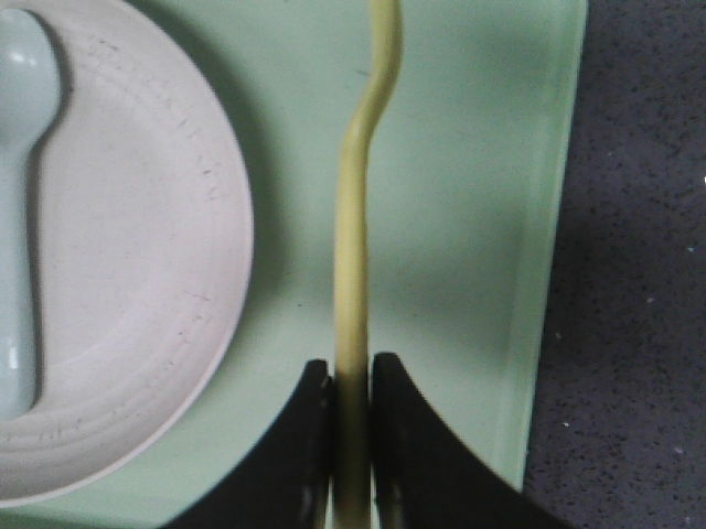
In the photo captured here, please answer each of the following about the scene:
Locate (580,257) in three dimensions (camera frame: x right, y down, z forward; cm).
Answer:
(9.5, 0.2, 22.5)

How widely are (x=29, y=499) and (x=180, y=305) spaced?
84 mm

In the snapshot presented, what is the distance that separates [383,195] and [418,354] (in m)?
0.067

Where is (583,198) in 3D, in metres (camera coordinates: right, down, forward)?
(0.096, -0.022, 0.225)

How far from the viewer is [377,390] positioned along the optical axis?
97 mm

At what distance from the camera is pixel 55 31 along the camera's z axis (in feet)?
0.694

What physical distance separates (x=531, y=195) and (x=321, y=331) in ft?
0.334

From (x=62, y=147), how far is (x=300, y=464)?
0.631 ft

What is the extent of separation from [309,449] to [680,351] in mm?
203

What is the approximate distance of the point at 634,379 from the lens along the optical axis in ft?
0.735

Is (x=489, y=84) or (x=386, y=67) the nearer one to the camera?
(x=386, y=67)

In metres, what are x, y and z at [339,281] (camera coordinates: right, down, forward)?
(-0.002, 0.006, 0.117)

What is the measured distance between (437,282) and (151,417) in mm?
122

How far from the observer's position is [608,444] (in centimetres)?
22.4

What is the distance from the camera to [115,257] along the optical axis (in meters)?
0.219

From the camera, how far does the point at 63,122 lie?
0.714 feet

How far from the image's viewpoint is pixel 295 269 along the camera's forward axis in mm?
224

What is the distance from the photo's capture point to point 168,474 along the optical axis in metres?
0.222

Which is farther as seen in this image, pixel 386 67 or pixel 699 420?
pixel 699 420

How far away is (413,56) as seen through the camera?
223mm
